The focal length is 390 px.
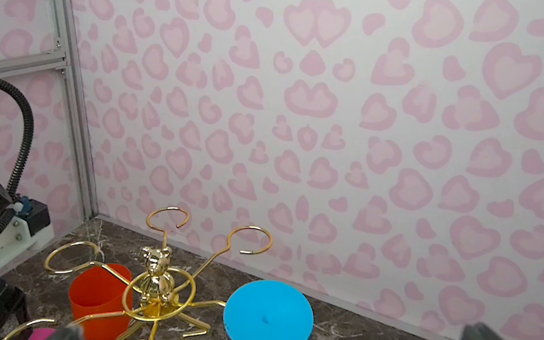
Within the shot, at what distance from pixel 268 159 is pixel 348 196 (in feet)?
0.56

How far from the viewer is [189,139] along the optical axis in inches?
33.63

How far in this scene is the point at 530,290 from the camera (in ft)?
2.15

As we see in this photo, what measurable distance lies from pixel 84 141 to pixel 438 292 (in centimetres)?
86.8

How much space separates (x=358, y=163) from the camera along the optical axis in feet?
2.32

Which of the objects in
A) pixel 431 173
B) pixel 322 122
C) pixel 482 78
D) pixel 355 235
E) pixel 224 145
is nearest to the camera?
pixel 482 78

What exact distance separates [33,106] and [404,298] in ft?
2.90

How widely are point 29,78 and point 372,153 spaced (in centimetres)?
76.0

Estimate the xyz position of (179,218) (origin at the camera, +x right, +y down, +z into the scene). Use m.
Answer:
(-0.224, 0.106, 0.946)

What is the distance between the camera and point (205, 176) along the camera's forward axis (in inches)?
34.26

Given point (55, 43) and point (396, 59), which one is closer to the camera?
point (396, 59)

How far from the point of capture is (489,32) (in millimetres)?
549

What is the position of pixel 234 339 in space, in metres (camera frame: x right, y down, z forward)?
(-0.029, 0.123, 0.319)

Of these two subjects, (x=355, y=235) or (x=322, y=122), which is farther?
(x=355, y=235)

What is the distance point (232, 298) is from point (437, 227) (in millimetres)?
461

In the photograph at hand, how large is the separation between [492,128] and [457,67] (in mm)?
102

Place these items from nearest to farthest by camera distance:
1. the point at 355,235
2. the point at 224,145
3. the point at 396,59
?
the point at 396,59 → the point at 355,235 → the point at 224,145

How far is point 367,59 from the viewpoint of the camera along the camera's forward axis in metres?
0.64

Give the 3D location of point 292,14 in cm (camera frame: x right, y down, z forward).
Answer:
(3.7, -26.2, 66.3)

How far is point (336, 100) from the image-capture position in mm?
683

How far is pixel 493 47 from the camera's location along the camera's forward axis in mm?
554

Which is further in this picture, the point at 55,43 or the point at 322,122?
the point at 55,43

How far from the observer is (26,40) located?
81.9cm
